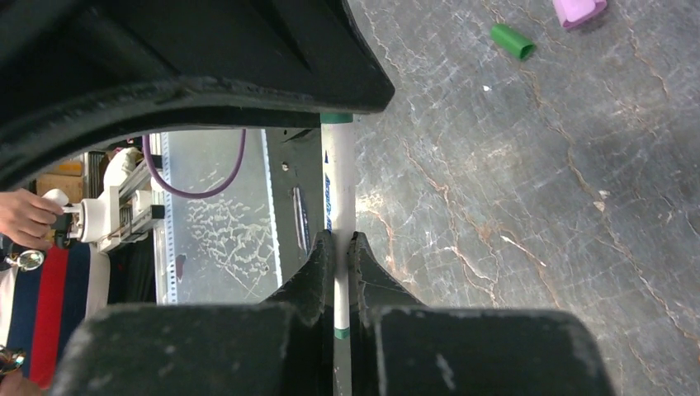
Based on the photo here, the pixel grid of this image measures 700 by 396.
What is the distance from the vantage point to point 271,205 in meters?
0.45

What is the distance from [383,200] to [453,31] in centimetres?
15.1

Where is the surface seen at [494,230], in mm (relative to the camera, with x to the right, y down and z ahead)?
(105, 22, 254)

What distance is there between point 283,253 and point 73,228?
0.72 metres

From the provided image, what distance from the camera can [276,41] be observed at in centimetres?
10.1

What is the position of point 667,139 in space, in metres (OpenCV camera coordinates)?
(0.172, -0.032, 0.190)

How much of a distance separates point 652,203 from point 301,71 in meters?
0.20

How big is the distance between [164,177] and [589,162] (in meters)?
0.73

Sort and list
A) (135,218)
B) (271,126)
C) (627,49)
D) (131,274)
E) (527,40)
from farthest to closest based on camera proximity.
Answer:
(131,274)
(135,218)
(527,40)
(627,49)
(271,126)

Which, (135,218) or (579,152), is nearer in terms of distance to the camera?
(579,152)

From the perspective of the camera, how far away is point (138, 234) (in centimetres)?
82.4

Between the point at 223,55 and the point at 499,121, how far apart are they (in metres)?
0.22

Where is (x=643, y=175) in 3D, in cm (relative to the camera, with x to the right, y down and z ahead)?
(16.4, -1.3, 19.7)

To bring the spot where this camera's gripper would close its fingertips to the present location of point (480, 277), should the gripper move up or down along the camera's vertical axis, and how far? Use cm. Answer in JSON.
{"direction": "down", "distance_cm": 4.1}

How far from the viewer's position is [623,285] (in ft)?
0.66

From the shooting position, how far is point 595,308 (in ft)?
0.69

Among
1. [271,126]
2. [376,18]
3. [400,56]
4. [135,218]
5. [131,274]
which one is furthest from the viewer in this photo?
[131,274]

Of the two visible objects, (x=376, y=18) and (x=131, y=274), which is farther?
(x=131, y=274)

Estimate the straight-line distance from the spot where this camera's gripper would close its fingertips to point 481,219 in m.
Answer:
0.15

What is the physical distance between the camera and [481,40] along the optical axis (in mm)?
265

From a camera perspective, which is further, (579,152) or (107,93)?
(579,152)

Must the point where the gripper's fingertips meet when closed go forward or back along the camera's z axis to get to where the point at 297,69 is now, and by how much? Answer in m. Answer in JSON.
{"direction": "back", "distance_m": 0.045}

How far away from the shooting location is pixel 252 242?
1.576 feet

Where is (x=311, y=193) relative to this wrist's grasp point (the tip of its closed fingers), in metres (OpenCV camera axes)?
(-0.039, -0.023, 0.247)

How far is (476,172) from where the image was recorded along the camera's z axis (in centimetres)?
26.5

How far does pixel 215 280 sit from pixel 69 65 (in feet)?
1.75

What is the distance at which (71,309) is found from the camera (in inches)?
34.14
